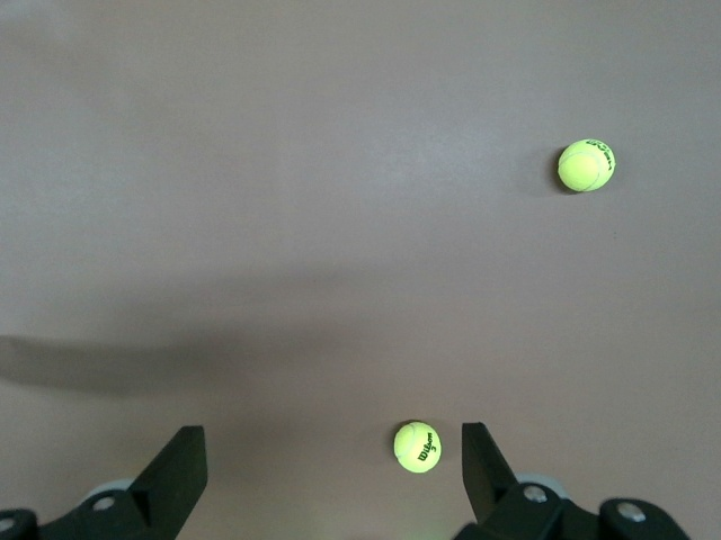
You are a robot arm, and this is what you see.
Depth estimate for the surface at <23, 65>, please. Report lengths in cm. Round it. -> 59
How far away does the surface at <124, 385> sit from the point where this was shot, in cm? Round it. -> 67
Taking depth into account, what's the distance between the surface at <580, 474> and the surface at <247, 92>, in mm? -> 752
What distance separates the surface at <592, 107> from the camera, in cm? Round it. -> 58
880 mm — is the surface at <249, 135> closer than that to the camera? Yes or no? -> Yes.
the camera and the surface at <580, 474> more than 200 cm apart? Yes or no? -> No.
